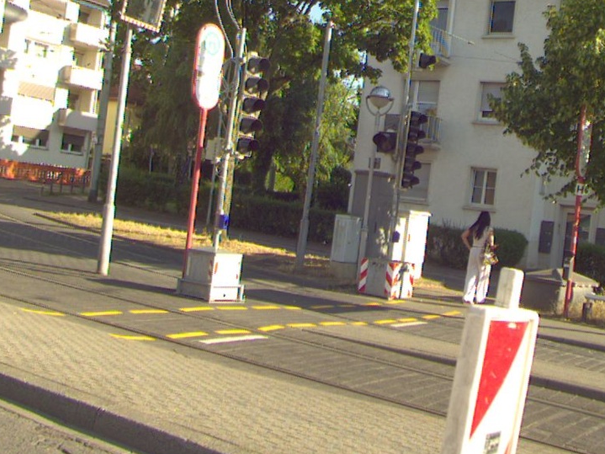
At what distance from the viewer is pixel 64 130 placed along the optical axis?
56882mm

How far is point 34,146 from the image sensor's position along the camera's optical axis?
55225 mm

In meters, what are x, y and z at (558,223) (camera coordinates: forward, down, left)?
(27.20, -0.10, -8.58)

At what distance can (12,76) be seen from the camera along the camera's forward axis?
53428 millimetres

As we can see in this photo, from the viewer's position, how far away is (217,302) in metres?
11.5

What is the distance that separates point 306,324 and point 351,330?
1.88ft

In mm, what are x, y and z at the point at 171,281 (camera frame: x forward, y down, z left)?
(13513, 829, 2069)

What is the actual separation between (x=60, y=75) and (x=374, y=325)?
160ft

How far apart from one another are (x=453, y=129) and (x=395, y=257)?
41.3ft

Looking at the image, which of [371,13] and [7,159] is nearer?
[371,13]

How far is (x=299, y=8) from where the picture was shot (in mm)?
19642

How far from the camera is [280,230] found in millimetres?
28171

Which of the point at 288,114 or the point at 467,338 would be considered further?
the point at 288,114

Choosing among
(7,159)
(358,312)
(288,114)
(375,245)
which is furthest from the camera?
(7,159)

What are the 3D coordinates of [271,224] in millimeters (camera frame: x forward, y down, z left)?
(28239, -96, 983)

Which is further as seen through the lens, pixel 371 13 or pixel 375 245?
pixel 371 13

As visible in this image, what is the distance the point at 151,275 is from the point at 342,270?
378cm

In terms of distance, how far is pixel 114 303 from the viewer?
410 inches

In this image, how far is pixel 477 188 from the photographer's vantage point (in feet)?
93.6

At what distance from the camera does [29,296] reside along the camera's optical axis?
1015cm

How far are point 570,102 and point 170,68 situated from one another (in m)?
22.5

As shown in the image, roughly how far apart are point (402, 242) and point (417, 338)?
23.7 ft

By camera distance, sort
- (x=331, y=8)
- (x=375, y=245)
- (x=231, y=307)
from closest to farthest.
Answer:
(x=231, y=307)
(x=375, y=245)
(x=331, y=8)
